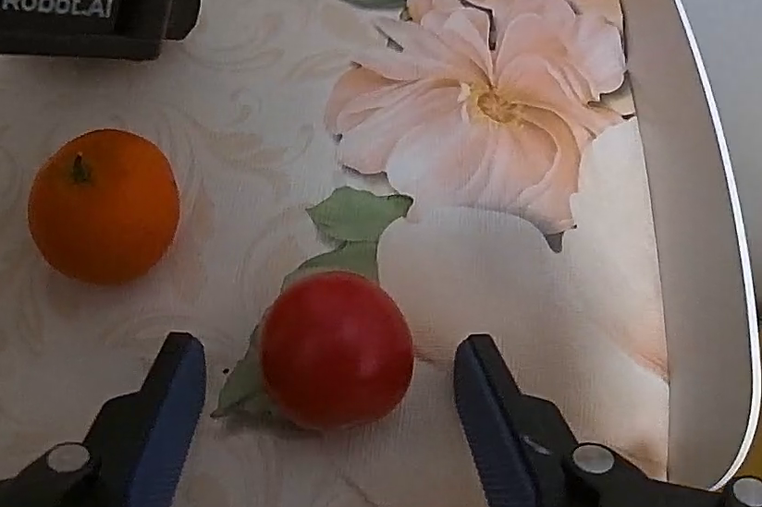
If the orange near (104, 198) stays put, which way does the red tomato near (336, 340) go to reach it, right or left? Left.
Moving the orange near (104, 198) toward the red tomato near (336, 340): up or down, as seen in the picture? Down.
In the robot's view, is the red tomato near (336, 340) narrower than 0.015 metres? No.
